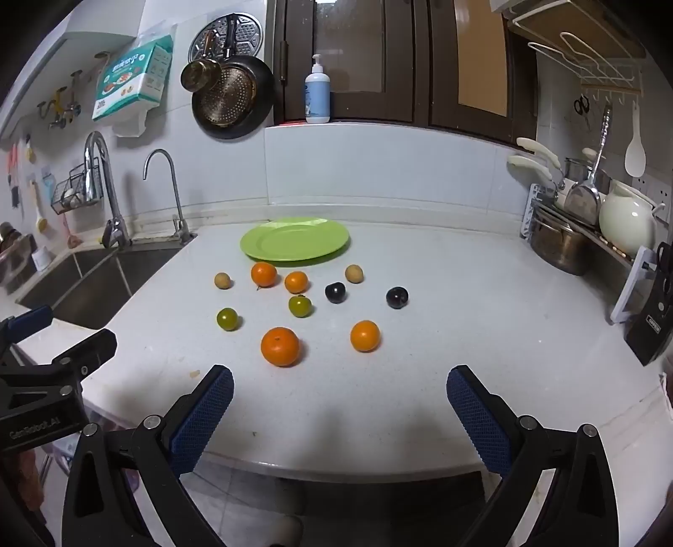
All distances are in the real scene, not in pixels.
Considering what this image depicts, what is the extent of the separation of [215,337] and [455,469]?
0.30m

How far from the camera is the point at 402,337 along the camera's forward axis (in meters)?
0.29

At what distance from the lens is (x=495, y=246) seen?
53.8 cm

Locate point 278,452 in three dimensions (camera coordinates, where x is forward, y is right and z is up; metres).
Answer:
(0.178, -0.051, -0.135)

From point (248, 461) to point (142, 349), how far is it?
0.21 m

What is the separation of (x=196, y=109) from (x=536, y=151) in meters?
0.82

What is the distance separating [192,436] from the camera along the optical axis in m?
0.07

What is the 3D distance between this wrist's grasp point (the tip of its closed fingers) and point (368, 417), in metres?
0.11

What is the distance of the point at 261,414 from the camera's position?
0.21 metres

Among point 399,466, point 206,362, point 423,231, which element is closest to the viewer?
point 399,466

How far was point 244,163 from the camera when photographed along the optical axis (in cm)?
55.9

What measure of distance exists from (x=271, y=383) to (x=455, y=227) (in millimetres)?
584

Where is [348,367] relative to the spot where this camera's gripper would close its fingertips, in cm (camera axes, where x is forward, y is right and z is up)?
(13.1, 0.7, -4.4)

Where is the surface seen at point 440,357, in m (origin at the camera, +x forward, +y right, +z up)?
(0.268, 0.112, -0.076)

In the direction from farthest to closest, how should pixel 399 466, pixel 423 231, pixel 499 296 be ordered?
pixel 423 231 → pixel 499 296 → pixel 399 466

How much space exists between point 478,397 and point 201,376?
0.26m

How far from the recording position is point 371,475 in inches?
6.48

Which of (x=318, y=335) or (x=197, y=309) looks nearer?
(x=318, y=335)

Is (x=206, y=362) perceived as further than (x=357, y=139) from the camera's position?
No

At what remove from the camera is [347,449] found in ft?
0.60

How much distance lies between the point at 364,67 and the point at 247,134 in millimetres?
346

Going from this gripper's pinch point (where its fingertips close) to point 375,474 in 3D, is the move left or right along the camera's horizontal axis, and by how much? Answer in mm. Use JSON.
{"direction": "right", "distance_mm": 27}

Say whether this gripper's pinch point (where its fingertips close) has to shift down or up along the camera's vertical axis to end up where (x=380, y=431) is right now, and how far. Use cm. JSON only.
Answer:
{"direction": "down", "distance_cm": 8.6}

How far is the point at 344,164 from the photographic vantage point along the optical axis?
0.56 metres

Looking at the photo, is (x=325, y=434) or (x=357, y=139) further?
(x=357, y=139)

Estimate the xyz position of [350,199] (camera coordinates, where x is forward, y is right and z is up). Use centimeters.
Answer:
(60.9, 2.4, 22.1)

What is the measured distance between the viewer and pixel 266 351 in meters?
0.24
